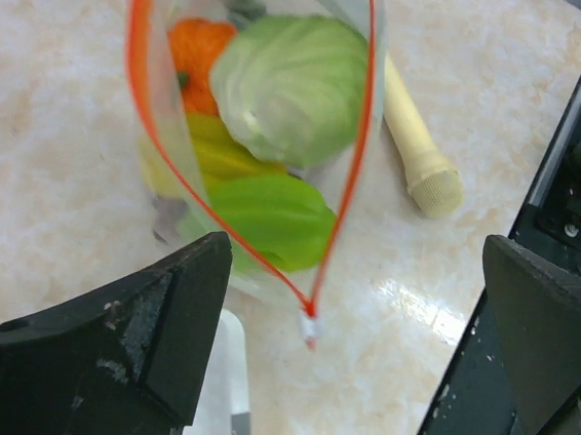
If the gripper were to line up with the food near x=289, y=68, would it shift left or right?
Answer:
For the food near x=289, y=68, it's left.
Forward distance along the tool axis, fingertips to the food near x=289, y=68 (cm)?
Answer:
Estimated 11.3 centimeters.
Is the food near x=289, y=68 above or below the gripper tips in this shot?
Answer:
The food near x=289, y=68 appears above the gripper tips in the shot.
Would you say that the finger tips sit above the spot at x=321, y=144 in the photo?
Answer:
No.
